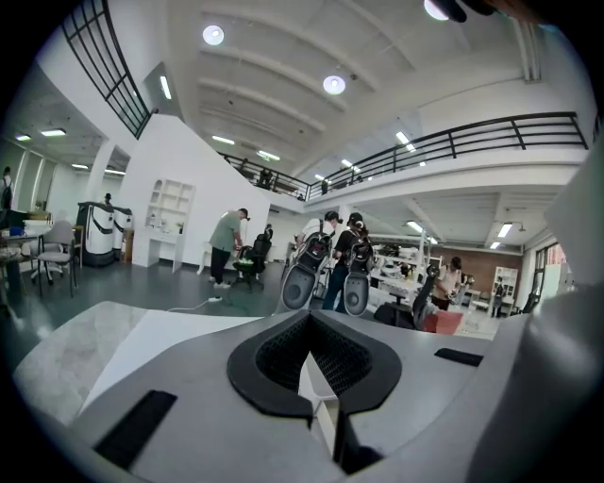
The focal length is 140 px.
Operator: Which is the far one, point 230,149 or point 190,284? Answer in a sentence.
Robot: Measured from the camera, the farther of point 230,149 and point 190,284 is point 230,149.
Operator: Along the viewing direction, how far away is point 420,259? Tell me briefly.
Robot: The z-distance from the camera to point 420,259 is 6.1 feet.
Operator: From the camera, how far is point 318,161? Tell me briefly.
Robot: The depth of point 318,161 is 17.3 feet.
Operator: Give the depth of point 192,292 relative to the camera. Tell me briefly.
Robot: The distance between the lens and point 192,292 is 5.6 feet.
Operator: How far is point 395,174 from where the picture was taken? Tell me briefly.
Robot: By my estimate, point 395,174 is 7.8 feet from the camera.
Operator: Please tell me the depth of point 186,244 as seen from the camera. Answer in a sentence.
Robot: Seen from the camera, point 186,244 lies at a depth of 8.3 feet.
